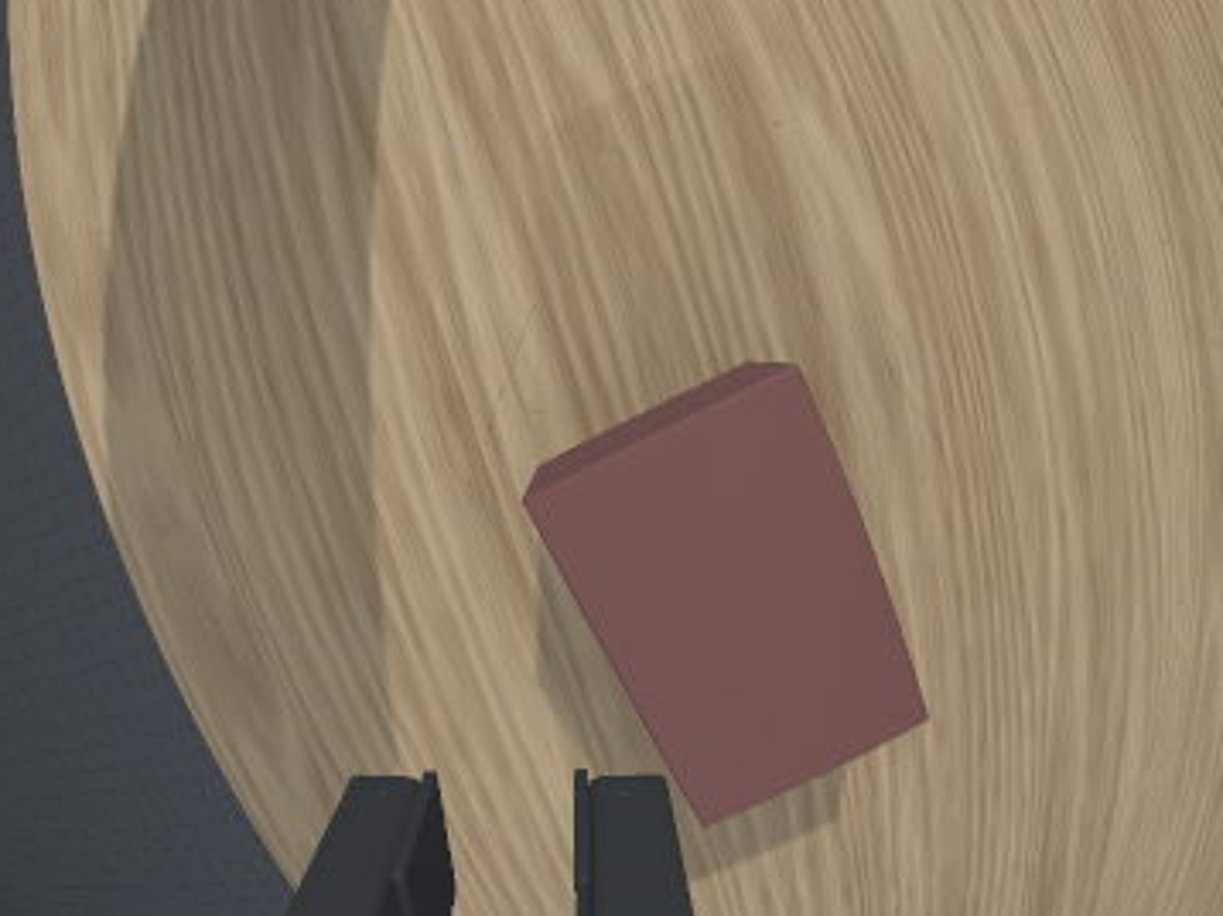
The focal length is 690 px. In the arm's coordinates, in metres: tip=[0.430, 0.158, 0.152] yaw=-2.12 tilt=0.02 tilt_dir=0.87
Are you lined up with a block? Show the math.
Block: at (732, 586)
Where the gripper would land: (551, 590)
Error right in the image ≈ 0.037 m
Error up in the image ≈ 0.014 m
Image right, in the arm's axes = (cos(yaw), sin(yaw)) = (cos(-2.12), sin(-2.12)) = (-0.522, -0.853)
Image up, in the arm's axes = (-sin(yaw), cos(yaw)) = (0.853, -0.522)
Move = error right × image right + error up × image up = 0.037 × (-0.522, -0.853) + 0.014 × (0.853, -0.522) = (-0.007, -0.039) m
Target = tip + move = (0.430, 0.158) + (-0.007, -0.039) = (0.423, 0.119) m
Distance to move = √((-0.007)² + (-0.039)²) = 0.040 m
Lined up (within 0.02 m)? 0.040 ≥ 0.02, so no
